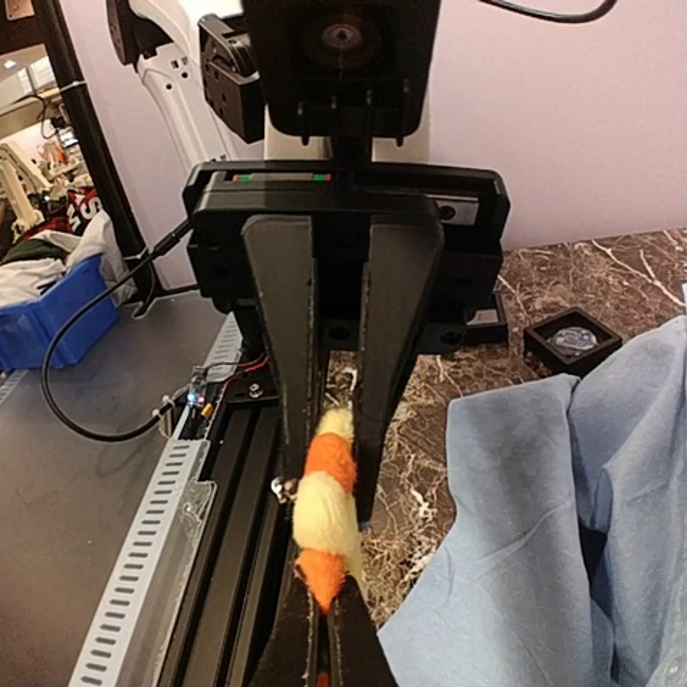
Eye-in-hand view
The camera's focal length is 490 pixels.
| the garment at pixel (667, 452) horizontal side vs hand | right |
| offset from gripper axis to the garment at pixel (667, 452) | right by 175 millimeters; down by 51 millimeters |
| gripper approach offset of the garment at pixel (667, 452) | 101 millimeters |
